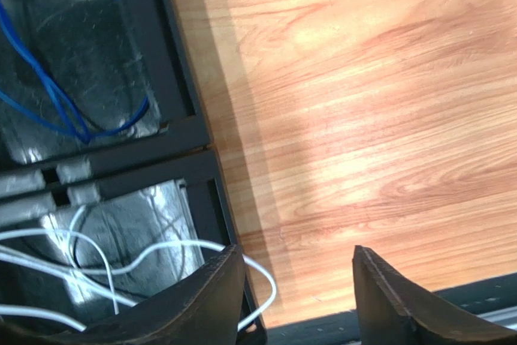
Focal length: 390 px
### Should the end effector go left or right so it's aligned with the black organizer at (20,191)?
The answer is left.

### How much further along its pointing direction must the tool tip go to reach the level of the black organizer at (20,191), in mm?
Still 21 millimeters.

